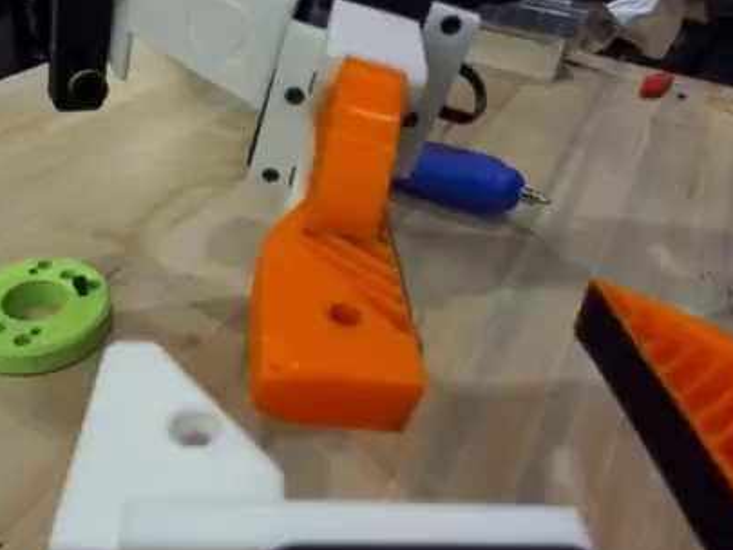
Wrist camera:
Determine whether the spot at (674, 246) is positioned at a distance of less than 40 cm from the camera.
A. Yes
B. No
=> B
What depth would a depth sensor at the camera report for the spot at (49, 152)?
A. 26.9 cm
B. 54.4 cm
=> B
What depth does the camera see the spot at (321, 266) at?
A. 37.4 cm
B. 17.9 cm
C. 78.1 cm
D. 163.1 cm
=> B
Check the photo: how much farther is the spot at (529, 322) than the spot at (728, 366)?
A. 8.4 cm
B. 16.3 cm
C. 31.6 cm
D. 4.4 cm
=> C
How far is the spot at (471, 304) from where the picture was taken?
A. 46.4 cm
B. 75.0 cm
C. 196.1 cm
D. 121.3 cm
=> A
